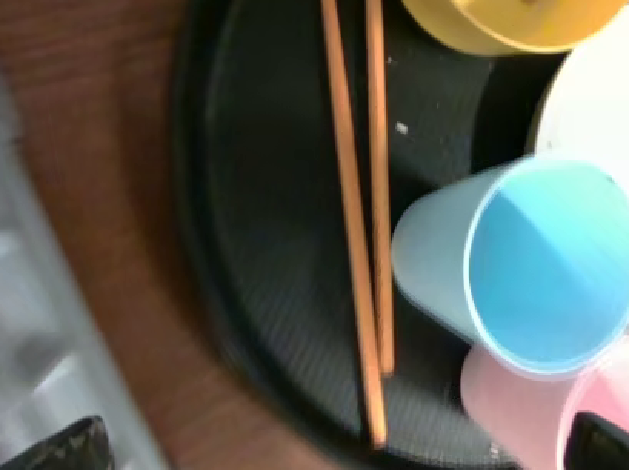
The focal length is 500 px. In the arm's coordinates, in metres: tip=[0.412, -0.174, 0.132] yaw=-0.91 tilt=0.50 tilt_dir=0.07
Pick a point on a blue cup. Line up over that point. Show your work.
Blue cup: at (517, 243)
Going straight down, the gripper lands at: (252, 329)
Error right in the image ~ 0.116 m
Error up in the image ~ 0.038 m
Image right, in the arm's axes = (cos(yaw), sin(yaw)) = (cos(-0.91), sin(-0.91)) = (0.614, -0.790)
Image up, in the arm's axes = (-sin(yaw), cos(yaw)) = (0.790, 0.614)
Move = error right * image right + error up * image up = 0.116 * (0.614, -0.790) + 0.038 * (0.790, 0.614) = (0.101, -0.068) m
New position = tip + move = (0.412, -0.174) + (0.101, -0.068) = (0.513, -0.242) m
Length of the move = sqrt(0.101**2 + (-0.068)**2) = 0.122 m
Lined up to begin with (within 0.02 m)? 0.122 >= 0.02, so no
